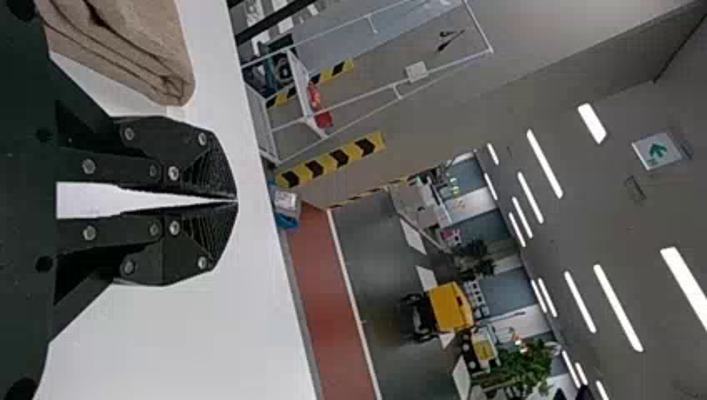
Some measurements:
How far is point (459, 369) from me, looking through this camera? Roughly is fine. 23 feet
camera distance: the towel at (145, 42) less than point (574, 75)? yep
depth from camera for point (496, 74)
Roughly is fine. 7 feet
For this image, determine the depth of point (467, 319). Roughly is fine. 15 feet
Using depth, how far is point (641, 347) from the towel at (145, 42)? Roughly is fine. 22 feet
What is the direct line distance between point (569, 264) and point (574, 75)? Roughly is fine. 20 feet
